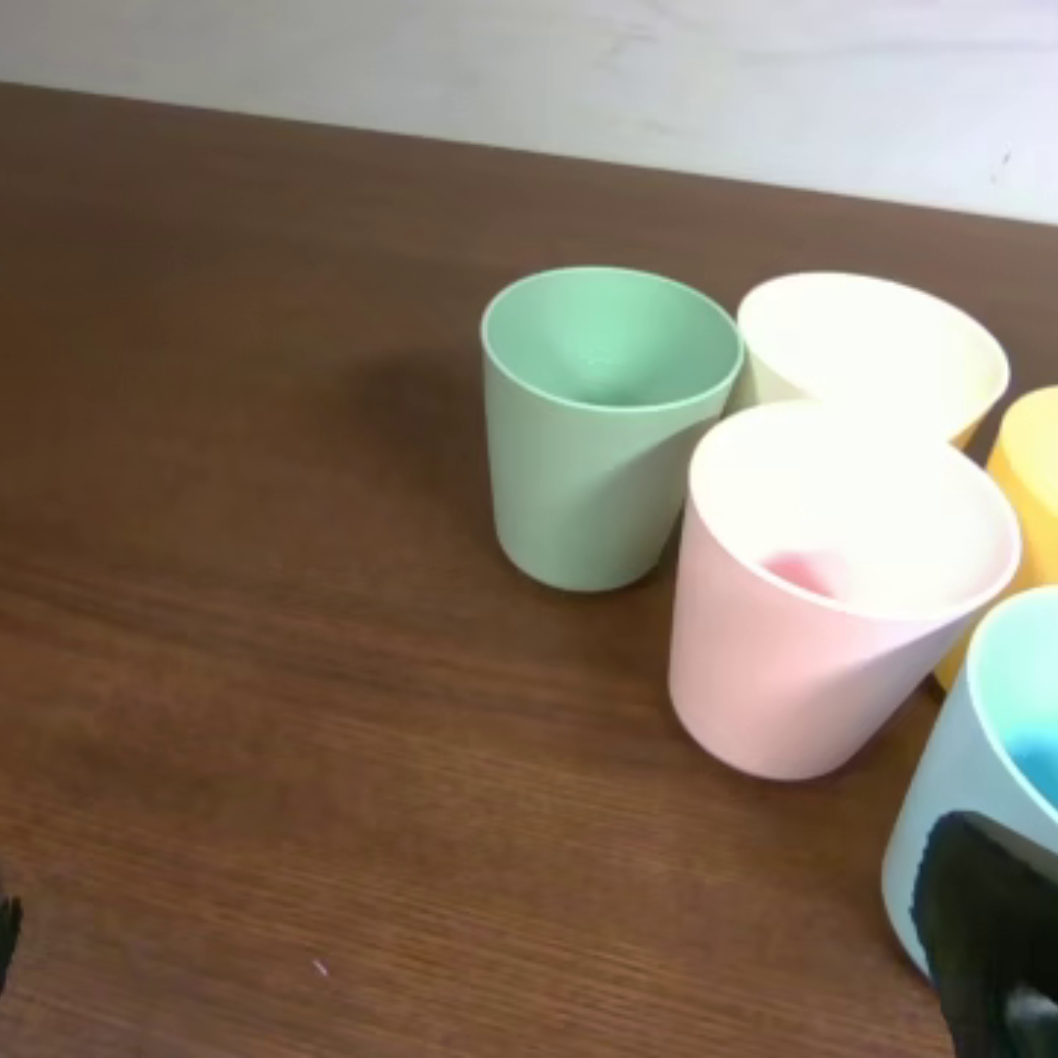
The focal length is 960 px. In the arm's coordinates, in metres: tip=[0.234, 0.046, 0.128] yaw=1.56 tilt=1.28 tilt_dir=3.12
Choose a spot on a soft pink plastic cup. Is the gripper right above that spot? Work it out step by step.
Soft pink plastic cup: pixel (853, 527)
Where the gripper would land: below the image
Offset right in the image: about 0.110 m
Offset up in the image: about 0.151 m
Image right, in the arm's axes = (cos(yaw), sin(yaw)) = (cos(1.56), sin(1.56)) = (0.011, 1.000)
Image up, in the arm's axes = (-sin(yaw), cos(yaw)) = (-1.000, 0.011)
Move = offset right * image right + offset up * image up = 0.110 * (0.011, 1.000) + 0.151 * (-1.000, 0.011) = (-0.150, 0.112) m
Target = tip + move = (0.234, 0.046) + (-0.150, 0.112) = (0.084, 0.158) m
Distance to move = sqrt((-0.150)^2 + 0.112^2) = 0.187 m
Lined up (within 0.02 m)? 0.187 >= 0.02, so no
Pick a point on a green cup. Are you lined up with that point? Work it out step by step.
Green cup: pixel (609, 342)
Where the gripper would land: below the image
Offset right in the image: about 0.047 m
Offset up in the image: about 0.225 m
Image right, in the arm's axes = (cos(yaw), sin(yaw)) = (cos(1.56), sin(1.56)) = (0.011, 1.000)
Image up, in the arm's axes = (-sin(yaw), cos(yaw)) = (-1.000, 0.011)
Move = offset right * image right + offset up * image up = 0.047 * (0.011, 1.000) + 0.225 * (-1.000, 0.011) = (-0.224, 0.049) m
Target = tip + move = (0.234, 0.046) + (-0.224, 0.049) = (0.010, 0.095) m
Distance to move = sqrt((-0.224)^2 + 0.049^2) = 0.229 m
Lined up (within 0.02 m)? 0.229 >= 0.02, so no
